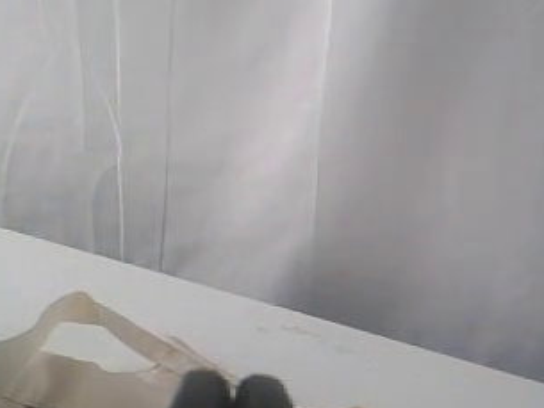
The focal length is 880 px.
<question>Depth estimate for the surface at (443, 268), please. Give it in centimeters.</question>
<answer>about 76.6 centimeters</answer>
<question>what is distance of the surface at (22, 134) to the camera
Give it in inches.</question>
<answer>about 35.6 inches</answer>
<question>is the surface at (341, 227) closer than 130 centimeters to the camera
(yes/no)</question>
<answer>yes</answer>
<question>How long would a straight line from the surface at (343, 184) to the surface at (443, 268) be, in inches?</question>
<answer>about 4.4 inches</answer>
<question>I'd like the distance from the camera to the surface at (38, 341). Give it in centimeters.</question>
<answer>about 60.0 centimeters</answer>
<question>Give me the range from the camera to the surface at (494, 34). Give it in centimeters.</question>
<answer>about 65.2 centimeters</answer>
